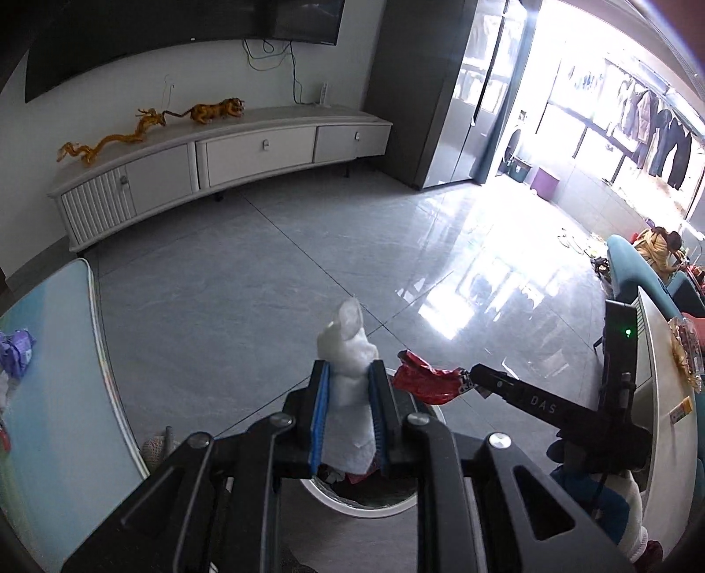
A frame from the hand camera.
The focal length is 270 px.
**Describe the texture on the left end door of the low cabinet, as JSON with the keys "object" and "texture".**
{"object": "cabinet door", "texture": "vertical ridges"}

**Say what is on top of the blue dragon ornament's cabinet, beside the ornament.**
The ornament is orange-brown, not blue; a small white device is also on the cabinet.

**Estimate the real-world distance between the spot at pixel <528, 108> and the round white-rimmed trash bin at <374, 507>. Tell me briefly.**
That's roughly 3905 mm.

**How far off is the round white-rimmed trash bin at <374, 507> from whoever took this picture? Tell me briefly.**
Around 302 mm.

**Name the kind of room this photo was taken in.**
a home living room

**Is the white TV cabinet at <220, 158> more in the foreground than the crumpled white tissue at <348, 352>?**
Nope.

**I'm trying to tell which is farther from the camera, the red wrapper at <423, 381> or the spot at pixel <202, 348>. Tell me briefly.**
The spot at pixel <202, 348> is deeper.

